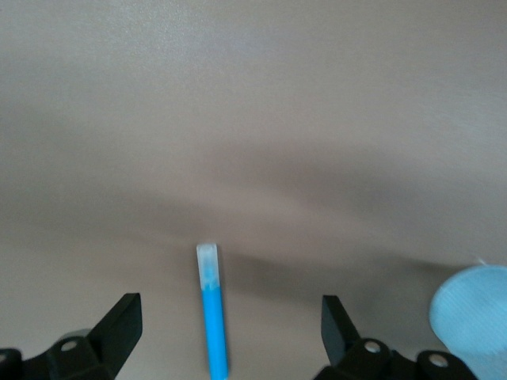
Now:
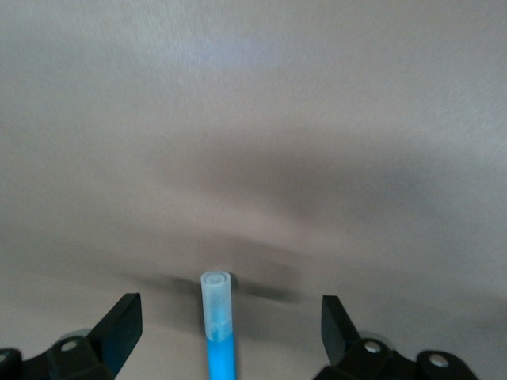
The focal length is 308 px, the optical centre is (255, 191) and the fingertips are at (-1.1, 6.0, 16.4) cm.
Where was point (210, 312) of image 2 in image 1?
[203, 270]
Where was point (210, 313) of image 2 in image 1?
[203, 271]
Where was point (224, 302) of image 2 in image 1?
[213, 264]
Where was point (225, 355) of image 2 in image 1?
[214, 300]
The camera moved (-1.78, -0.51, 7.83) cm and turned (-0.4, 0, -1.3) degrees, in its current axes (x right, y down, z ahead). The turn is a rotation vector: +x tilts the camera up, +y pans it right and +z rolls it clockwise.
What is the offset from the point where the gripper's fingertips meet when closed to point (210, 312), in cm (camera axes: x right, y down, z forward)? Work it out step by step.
Match in image 1: (203, 270)
Lens distortion: small
With the camera's turn undone = (203, 270) rotated by (0.4, 0, 1.3) degrees = (201, 267)
Disparity in y = 267 - 312 = -45 px
Pixels from centre = 267 - 191 = 76 px
Depth = (focal length * move down - pixels from centre * move ahead) / disparity = (308 * (-0.51) - 76 * 7.83) / (-45) = (-157.08 - 595.08) / (-45) = -752.16 / (-45) = 16.7 cm
Right of the camera = (x - centre x) * depth / focal length = (210 - 255) * 16.7 / 308 = -2.4 cm
Down from the camera = (y - centre y) * depth / focal length = (312 - 191) * 16.7 / 308 = 6.6 cm
From the fingertips = (right, down, depth) - fingertips = (-2.4, 6.6, 16.7) - (-1.1, 6.0, 16.4) = (-1.3, 0.6, 0.3) cm
Would the fingertips close on that exact spot? yes
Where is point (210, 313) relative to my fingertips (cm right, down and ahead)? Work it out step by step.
Match in image 1: (203, 271)
Lens distortion: small
With the camera's turn undone = (203, 271) rotated by (0.4, 0, 1.3) degrees = (201, 268)
Disparity in y = 268 - 313 = -45 px
Pixels from centre = 268 - 191 = 77 px
Depth = (focal length * move down - pixels from centre * move ahead) / disparity = (308 * (-0.51) - 77 * 7.83) / (-45) = (-157.08 - 602.91) / (-45) = -759.99 / (-45) = 16.9 cm
Right of the camera = (x - centre x) * depth / focal length = (210 - 255) * 16.9 / 308 = -2.5 cm
Down from the camera = (y - centre y) * depth / focal length = (313 - 191) * 16.9 / 308 = 6.7 cm
From the fingertips = (right, down, depth) - fingertips = (-2.5, 6.7, 16.9) - (-1.1, 6.0, 16.4) = (-1.4, 0.7, 0.5) cm
Would the fingertips close on that exact spot? yes
